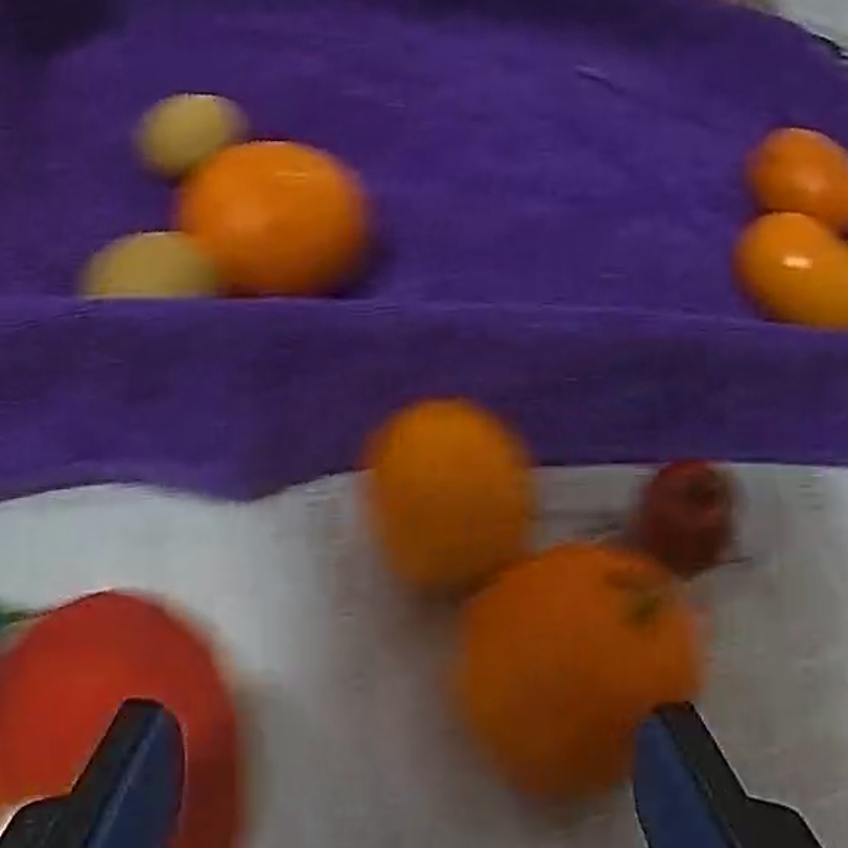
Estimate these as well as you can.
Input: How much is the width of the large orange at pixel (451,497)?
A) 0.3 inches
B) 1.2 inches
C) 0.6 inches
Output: B)
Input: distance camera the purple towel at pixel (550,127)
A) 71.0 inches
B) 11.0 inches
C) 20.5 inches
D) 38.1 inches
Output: B)
